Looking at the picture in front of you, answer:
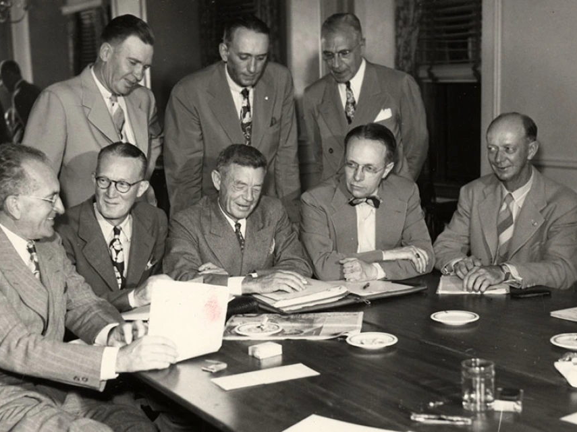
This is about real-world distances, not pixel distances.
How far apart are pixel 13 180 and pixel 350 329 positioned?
1.12 m

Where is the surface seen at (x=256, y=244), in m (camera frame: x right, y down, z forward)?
(-0.13, 0.12, 3.40)

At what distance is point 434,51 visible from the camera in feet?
18.5

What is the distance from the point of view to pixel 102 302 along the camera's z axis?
2737mm

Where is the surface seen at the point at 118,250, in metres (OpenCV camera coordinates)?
(-0.68, 0.14, 3.24)

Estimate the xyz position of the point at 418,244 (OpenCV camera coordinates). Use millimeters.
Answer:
(571, 128, 3621)

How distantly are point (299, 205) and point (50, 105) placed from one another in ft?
4.01

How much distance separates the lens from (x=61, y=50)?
6409mm

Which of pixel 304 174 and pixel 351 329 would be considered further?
pixel 304 174

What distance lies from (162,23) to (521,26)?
323 cm

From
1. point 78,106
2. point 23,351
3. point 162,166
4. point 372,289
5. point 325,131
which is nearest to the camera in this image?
point 23,351

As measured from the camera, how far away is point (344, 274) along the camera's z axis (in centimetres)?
327

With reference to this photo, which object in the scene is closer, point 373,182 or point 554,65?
point 373,182

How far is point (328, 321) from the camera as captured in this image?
8.73ft

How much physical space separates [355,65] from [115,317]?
2171 mm

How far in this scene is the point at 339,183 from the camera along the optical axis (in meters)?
3.65

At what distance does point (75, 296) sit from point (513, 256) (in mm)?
1930

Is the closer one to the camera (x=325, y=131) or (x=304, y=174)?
(x=325, y=131)

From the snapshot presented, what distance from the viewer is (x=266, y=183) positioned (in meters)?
4.32

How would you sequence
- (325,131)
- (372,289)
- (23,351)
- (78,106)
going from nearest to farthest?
(23,351)
(372,289)
(78,106)
(325,131)

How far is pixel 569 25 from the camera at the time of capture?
4.37 m

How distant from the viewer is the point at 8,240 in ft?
7.82

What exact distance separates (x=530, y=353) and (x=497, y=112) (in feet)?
9.01
